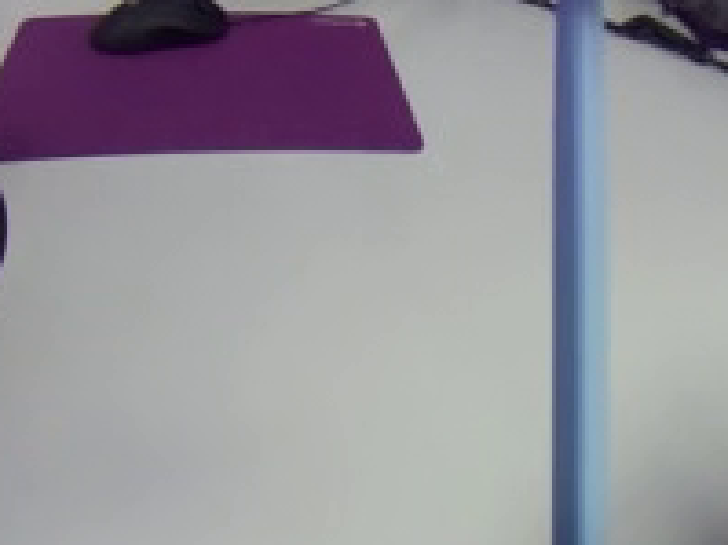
Q: What distance separates the spot at (316, 338) from the camera?
A: 18.5 inches
Q: the depth at the spot at (345, 1)?
A: 33.1 inches
Q: Find the distance between the spot at (722, 316) and the camera.
A: 21.0 inches
Q: Check whether the distance from the camera to the spot at (140, 148) is below 50 inches.
A: Yes
Q: Depth reading at the spot at (107, 491)?
A: 14.9 inches
Q: Depth reading at the spot at (470, 363)?
A: 18.5 inches
Q: How much distance separates the camera from the spot at (137, 210)?
A: 21.3 inches
